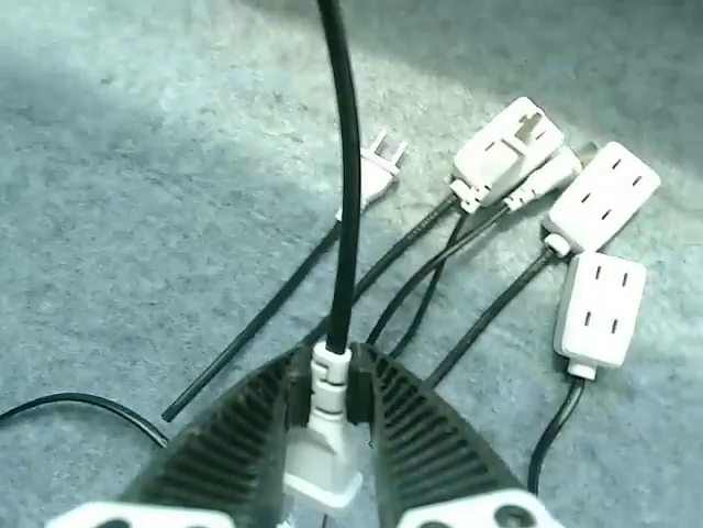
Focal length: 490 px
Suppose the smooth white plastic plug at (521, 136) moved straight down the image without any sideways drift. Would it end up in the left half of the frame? No
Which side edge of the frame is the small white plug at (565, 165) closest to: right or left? Right
